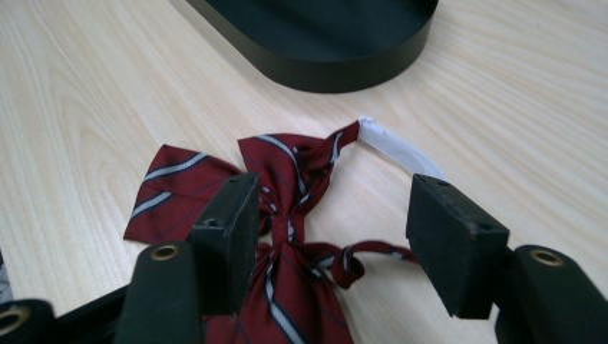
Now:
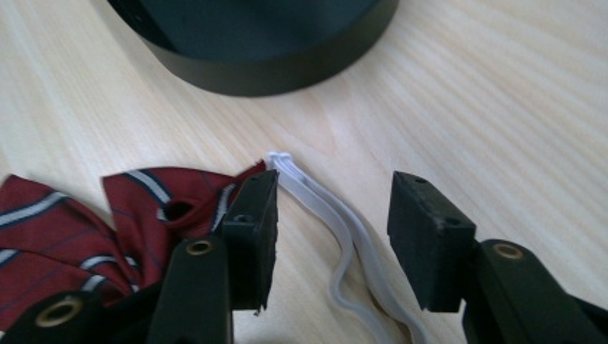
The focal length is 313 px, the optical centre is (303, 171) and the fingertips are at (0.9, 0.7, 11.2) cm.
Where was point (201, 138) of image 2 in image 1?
[300, 119]
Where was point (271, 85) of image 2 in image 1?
[352, 81]
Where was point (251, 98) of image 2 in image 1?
[334, 94]
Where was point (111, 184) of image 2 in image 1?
[245, 144]
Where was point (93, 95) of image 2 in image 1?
[216, 96]
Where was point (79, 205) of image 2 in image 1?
[220, 161]
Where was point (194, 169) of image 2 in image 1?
[301, 135]
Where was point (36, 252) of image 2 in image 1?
[185, 195]
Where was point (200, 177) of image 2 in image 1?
[306, 139]
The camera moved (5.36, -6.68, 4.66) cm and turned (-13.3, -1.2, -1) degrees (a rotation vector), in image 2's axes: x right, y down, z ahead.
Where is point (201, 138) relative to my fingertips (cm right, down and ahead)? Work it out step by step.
Match in image 1: (300, 119)
Lens distortion: small
Without the rotation = (300, 119) rotated by (13.3, 1.2, 1) degrees = (308, 40)
Disparity in x = 308 - 201 = 107 px
Pixels from centre = 308 - 303 = 5 px
Depth = (focal length × move right - pixels from centre × move ahead) / disparity = (313 × 5.36 - 5 × 4.66) / 107 = (1677.68 - 23.3) / 107 = 1654.38 / 107 = 15.5 cm
Right of the camera = (x - centre x) × depth / focal length = (201 - 303) × 15.5 / 313 = -5.1 cm
Down from the camera = (y - centre y) × depth / focal length = (138 - 171) × 15.5 / 313 = -1.6 cm
Offset = (right, down, depth) - fingertips = (-5.1, -1.6, 15.5) - (0.9, 0.7, 11.2) = (-6.0, -2.3, 4.3) cm
Between the fingers? no
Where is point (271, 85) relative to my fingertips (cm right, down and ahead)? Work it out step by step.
Match in image 1: (352, 81)
Lens distortion: small
Without the rotation = (352, 81) rotated by (13.3, 1.2, 1) degrees = (367, -4)
Disparity in x = 367 - 271 = 96 px
Pixels from centre = 367 - 303 = 64 px
Depth = (focal length × move right - pixels from centre × move ahead) / disparity = (313 × 5.36 - 64 × 4.66) / 96 = (1677.68 - 298.24) / 96 = 1379.44 / 96 = 14.4 cm
Right of the camera = (x - centre x) × depth / focal length = (271 - 303) × 14.4 / 313 = -1.5 cm
Down from the camera = (y - centre y) × depth / focal length = (85 - 171) × 14.4 / 313 = -4.0 cm
Offset = (right, down, depth) - fingertips = (-1.5, -4.0, 14.4) - (0.9, 0.7, 11.2) = (-2.4, -4.7, 3.2) cm
Between the fingers? no
